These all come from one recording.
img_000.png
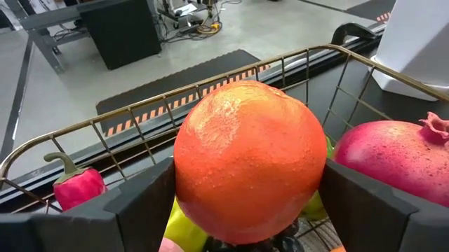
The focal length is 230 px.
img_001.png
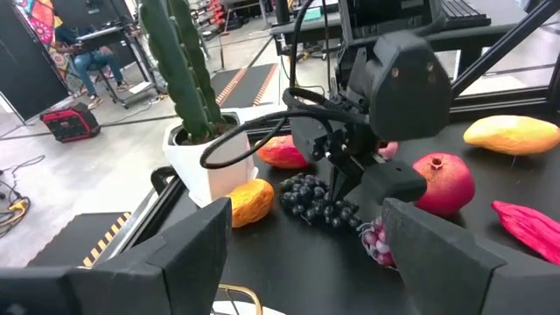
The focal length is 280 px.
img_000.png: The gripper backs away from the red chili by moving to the right.
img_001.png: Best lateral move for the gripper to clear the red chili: left.
